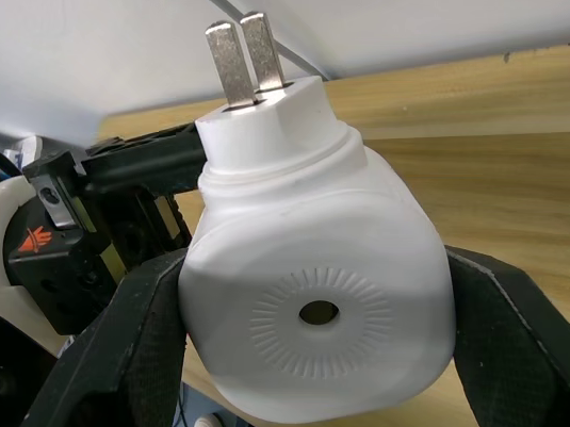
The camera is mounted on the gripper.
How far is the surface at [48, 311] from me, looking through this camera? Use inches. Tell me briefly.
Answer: I'd estimate 5.2 inches.
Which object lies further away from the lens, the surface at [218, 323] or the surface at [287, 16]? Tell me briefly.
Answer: The surface at [287, 16] is further away.
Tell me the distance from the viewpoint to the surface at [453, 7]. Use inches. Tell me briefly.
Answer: Its depth is about 10.2 inches.
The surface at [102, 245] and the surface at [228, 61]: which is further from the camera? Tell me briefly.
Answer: the surface at [102, 245]
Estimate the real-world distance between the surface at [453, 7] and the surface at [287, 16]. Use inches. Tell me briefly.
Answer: roughly 4.6 inches
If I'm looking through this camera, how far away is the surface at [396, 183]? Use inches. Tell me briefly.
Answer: I'd estimate 3.5 inches.
